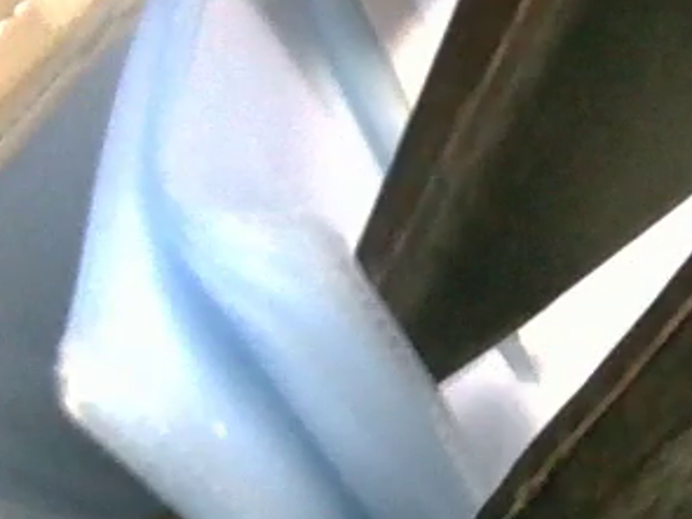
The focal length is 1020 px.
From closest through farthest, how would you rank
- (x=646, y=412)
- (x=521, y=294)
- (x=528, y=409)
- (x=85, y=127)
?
1. (x=646, y=412)
2. (x=521, y=294)
3. (x=85, y=127)
4. (x=528, y=409)

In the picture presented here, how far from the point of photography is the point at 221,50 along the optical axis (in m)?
0.10

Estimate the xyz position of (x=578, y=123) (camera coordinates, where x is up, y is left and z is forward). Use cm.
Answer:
(1.0, -1.8, 7.5)

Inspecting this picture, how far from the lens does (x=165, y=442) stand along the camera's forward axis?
65 mm

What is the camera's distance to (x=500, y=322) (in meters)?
0.09

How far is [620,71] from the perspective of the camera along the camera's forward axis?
73mm

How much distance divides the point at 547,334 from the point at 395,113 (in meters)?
0.06

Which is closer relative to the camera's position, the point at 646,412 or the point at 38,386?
the point at 646,412

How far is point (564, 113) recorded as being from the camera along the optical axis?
2.90 inches

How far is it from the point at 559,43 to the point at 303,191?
0.159 feet

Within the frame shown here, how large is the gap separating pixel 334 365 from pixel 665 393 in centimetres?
2.5

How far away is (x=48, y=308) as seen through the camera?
0.11 meters

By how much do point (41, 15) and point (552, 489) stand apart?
70mm

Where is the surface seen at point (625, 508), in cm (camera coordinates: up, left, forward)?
(-1.7, -1.9, 6.7)

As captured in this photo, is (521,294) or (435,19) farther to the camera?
(435,19)

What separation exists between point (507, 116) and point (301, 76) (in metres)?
0.04

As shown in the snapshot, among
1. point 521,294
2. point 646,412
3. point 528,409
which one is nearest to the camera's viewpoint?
point 646,412

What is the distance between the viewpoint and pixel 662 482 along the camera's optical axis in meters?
0.07

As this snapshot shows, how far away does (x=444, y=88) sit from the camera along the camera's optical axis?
76 millimetres

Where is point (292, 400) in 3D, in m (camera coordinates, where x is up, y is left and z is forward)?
(-0.010, 0.004, 0.076)

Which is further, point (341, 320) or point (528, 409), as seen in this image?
point (528, 409)

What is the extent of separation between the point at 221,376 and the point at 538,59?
3.1cm

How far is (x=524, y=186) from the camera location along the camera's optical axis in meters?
0.08
